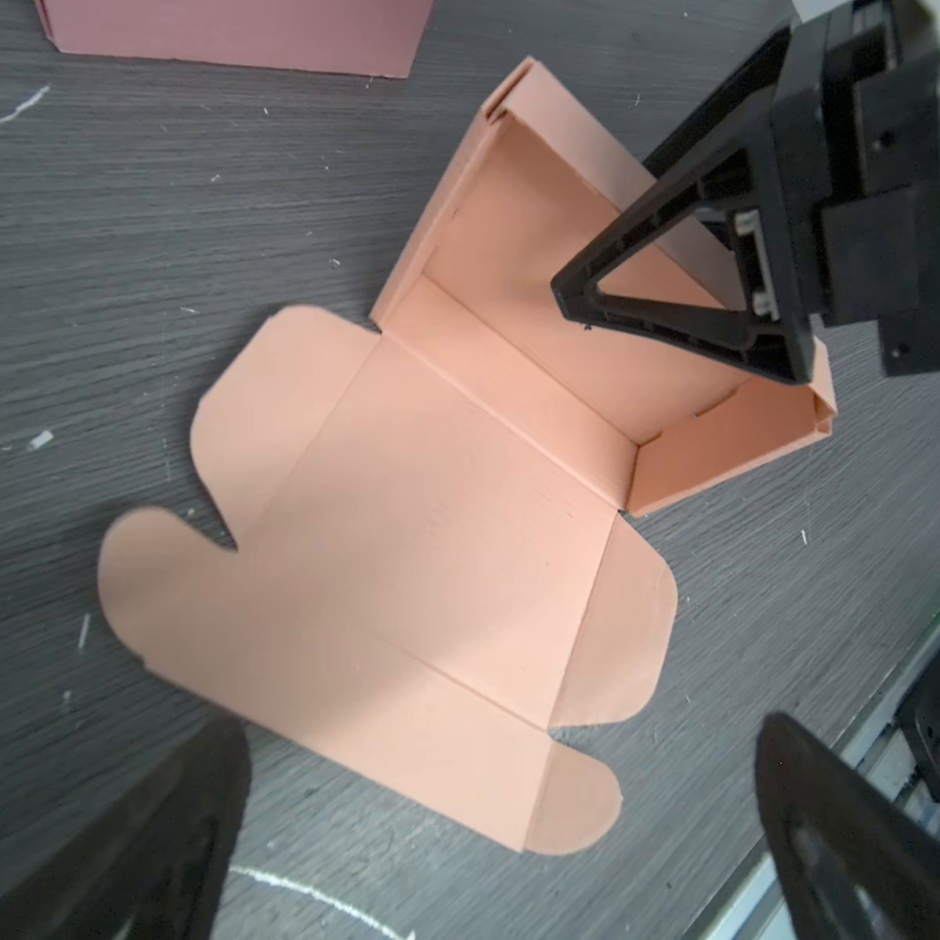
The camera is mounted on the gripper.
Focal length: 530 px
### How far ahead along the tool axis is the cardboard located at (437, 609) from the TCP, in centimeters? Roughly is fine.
10 cm

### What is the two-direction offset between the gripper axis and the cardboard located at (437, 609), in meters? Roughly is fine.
0.02 m left, 0.06 m down

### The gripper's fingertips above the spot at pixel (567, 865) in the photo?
yes

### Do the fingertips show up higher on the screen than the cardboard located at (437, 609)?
no

